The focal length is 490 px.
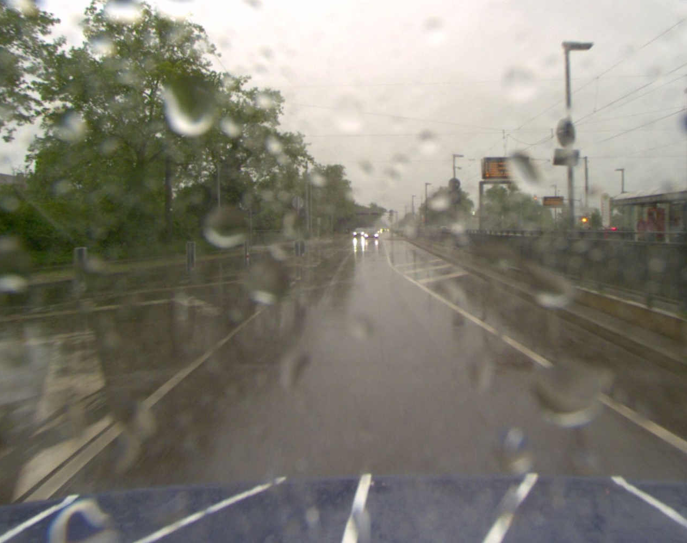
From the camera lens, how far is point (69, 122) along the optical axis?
2738 cm

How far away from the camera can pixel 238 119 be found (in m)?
37.8

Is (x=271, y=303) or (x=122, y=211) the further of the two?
(x=122, y=211)

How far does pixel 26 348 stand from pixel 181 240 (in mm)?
26902

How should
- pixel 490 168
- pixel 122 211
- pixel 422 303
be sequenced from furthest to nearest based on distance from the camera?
pixel 122 211, pixel 490 168, pixel 422 303

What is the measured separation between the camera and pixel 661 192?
23.1 m

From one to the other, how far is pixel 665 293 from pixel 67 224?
1009 inches

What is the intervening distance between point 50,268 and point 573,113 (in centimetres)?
2301

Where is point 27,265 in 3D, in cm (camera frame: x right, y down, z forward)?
(-1382, -33, 2228)

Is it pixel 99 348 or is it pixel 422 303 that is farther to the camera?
pixel 422 303

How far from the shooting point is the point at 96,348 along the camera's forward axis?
7.67 m

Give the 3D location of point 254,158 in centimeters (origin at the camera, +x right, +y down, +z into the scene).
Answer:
(-809, -1039, 4458)

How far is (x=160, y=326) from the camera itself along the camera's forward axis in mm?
9130

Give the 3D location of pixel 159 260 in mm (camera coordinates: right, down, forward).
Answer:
(-9302, -602, 25369)

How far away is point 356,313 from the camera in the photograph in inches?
382

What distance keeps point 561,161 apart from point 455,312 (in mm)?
3546

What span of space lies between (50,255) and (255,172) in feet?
81.7

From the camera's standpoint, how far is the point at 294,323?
899 cm

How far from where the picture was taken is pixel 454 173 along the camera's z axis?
77.4ft

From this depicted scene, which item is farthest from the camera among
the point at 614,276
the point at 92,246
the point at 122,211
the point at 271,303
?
the point at 122,211

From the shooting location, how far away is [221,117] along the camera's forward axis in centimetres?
3014

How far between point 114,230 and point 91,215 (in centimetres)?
136
